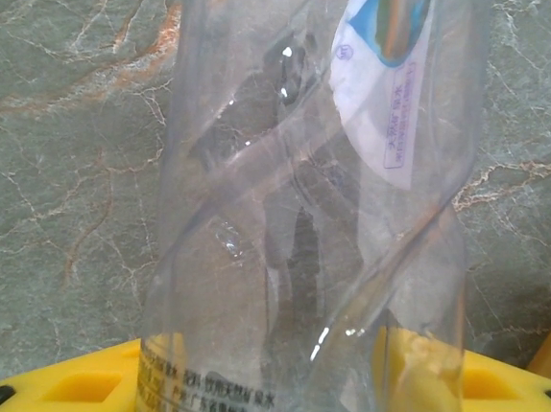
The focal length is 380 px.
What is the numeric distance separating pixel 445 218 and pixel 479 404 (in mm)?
83

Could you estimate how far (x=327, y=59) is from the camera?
0.437ft

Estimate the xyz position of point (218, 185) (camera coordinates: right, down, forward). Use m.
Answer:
(-0.019, -0.007, 0.124)

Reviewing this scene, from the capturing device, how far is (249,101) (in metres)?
0.128

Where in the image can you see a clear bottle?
(303, 218)

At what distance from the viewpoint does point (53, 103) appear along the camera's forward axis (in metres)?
0.122

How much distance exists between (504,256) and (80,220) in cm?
14.6

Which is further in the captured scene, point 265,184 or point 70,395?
point 265,184

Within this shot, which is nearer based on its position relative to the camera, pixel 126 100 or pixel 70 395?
pixel 70 395

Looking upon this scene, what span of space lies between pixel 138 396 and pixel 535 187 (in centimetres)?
14.7

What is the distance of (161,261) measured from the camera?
0.121m

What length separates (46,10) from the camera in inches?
4.91

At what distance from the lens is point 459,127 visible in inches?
5.43

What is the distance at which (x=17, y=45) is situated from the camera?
0.122 m

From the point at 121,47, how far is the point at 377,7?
9.2 centimetres

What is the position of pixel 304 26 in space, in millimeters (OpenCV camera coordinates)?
(10, -63, 133)

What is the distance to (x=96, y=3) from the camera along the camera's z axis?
0.127 m
